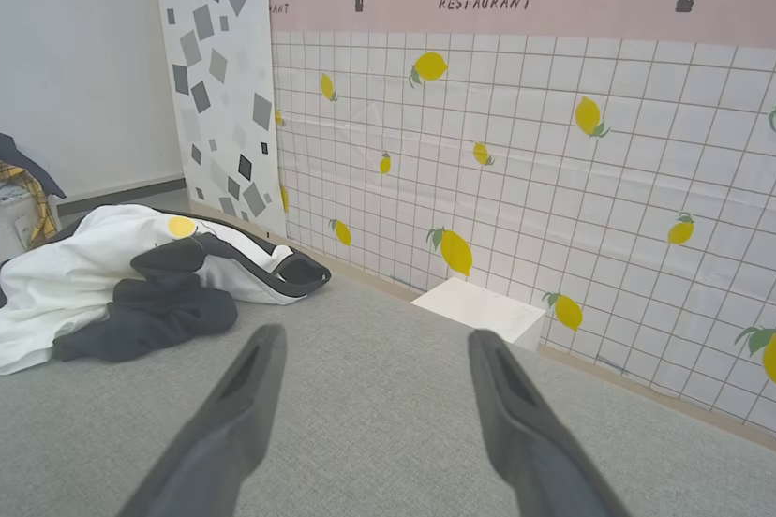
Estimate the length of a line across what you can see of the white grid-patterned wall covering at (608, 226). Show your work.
True span ~ 52.8 cm
Endpoints: (598, 364), (623, 40)
Span in the image = sqrt((623 - 598)**2 + (364 - 40)**2) = 325 px
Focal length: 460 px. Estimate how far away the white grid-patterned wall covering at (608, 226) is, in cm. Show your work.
Distance from the camera = focal length * true span / span in the image = 460 * 52.8 / 325 = 74.7 cm
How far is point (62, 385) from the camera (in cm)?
35.2
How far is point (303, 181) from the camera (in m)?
1.207
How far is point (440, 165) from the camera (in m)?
0.918
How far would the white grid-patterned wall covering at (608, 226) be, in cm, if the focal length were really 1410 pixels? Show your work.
Distance from the camera = focal length * true span / span in the image = 1410 * 52.8 / 325 = 229.1 cm
